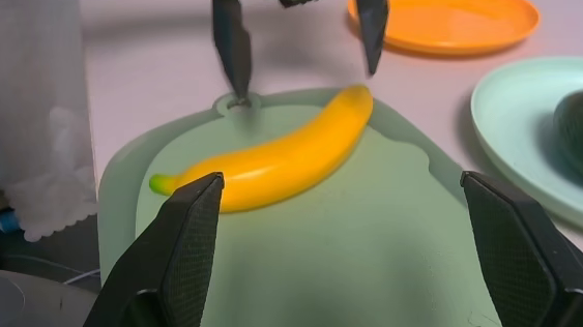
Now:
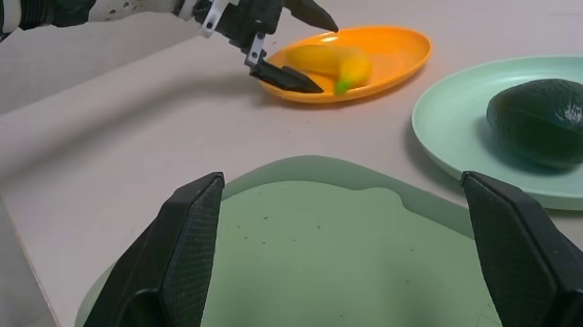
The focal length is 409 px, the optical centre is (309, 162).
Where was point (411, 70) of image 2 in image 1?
[505, 42]
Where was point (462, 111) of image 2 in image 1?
[533, 99]
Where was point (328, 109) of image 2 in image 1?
[399, 54]
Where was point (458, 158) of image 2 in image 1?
[506, 147]
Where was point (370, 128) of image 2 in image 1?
[432, 87]
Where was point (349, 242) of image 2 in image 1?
[362, 186]
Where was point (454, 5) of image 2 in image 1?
out of view
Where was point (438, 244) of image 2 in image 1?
[444, 217]
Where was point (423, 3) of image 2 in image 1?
out of view
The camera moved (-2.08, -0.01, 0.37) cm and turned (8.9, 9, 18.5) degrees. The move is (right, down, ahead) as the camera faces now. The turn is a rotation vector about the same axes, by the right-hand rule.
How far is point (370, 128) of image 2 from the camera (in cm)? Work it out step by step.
Match in image 1: (432, 87)
Lens distortion: small
Without the rotation = (432, 87) rotated by (-8.9, -9, -18.5) degrees = (345, 128)
Disparity in x = 345 - 370 = -25 px
Pixels from centre = 345 - 309 = 36 px
Depth = (focal length · move right - pixels from centre · move ahead) / disparity = (409 · (-2.08) - 36 · 0.37) / (-25) = (-850.72 - 13.32) / (-25) = -864.04 / (-25) = 34.6 cm
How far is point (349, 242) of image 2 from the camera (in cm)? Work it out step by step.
Match in image 1: (362, 186)
Lens distortion: small
Without the rotation = (362, 186) rotated by (-8.9, -9, -18.5) degrees = (314, 241)
Disparity in x = 314 - 349 = -35 px
Pixels from centre = 314 - 309 = 5 px
Depth = (focal length · move right - pixels from centre · move ahead) / disparity = (409 · (-2.08) - 5 · 0.37) / (-35) = (-850.72 - 1.85) / (-35) = -852.57 / (-35) = 24.4 cm
